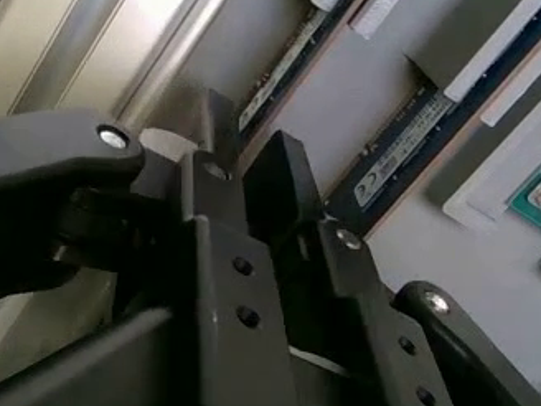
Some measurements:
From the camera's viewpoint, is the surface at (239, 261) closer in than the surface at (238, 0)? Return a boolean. True
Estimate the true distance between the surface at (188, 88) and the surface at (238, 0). 0.025 m.
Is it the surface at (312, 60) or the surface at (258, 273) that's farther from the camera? The surface at (312, 60).
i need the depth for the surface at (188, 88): 0.162 m.
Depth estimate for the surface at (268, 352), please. 0.079 m.
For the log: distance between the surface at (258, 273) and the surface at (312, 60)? 0.062 m.
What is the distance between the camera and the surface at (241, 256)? 0.094 m.
